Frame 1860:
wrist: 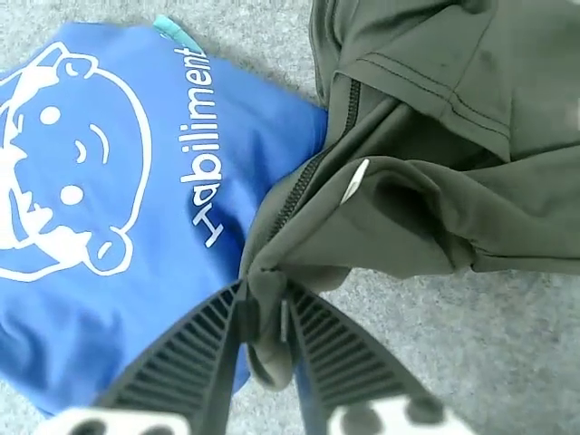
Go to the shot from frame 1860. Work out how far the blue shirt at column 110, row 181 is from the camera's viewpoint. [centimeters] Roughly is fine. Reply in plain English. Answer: The depth is 21cm.
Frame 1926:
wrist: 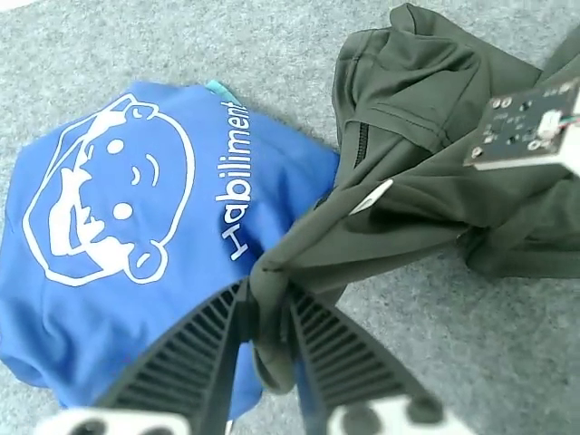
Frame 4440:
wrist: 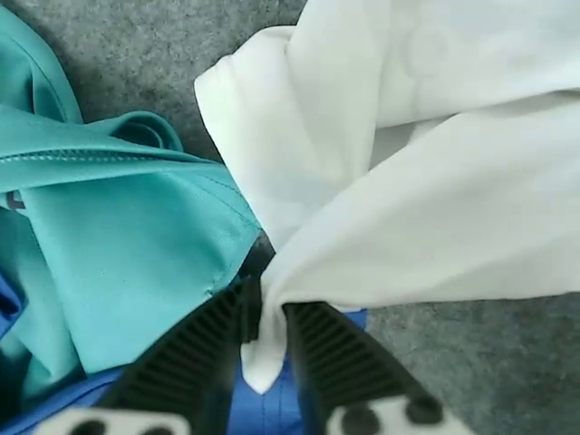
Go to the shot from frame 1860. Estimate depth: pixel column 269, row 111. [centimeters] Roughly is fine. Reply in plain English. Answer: I'd say 22cm.
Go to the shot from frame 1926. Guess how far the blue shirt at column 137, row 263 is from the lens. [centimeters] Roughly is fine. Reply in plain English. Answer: It's about 25cm away.
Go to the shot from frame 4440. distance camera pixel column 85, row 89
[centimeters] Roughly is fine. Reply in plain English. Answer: Approximately 19cm.
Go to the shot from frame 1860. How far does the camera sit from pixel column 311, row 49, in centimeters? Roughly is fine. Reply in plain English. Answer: About 26cm from the camera.
